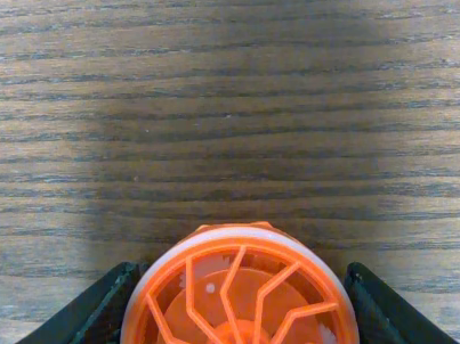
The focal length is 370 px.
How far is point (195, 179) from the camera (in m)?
0.104
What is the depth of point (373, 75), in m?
0.104
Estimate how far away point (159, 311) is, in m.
0.076
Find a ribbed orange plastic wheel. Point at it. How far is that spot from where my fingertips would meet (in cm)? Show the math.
Where the fingertips would meet: at (231, 284), depth ≈ 9.5 cm
Ribbed orange plastic wheel: at (240, 295), depth ≈ 7.6 cm
Forward = object depth − fingertip depth = 7.6 − 9.5 = -1.9 cm
Right of the fingertips ≈ 0.2 cm
Down from the fingertips ≈ -0.4 cm
Total distance = √(forward² + right² + down²) = √((-1.9)² + 0.2² + (-0.4)²) = 2.0 cm
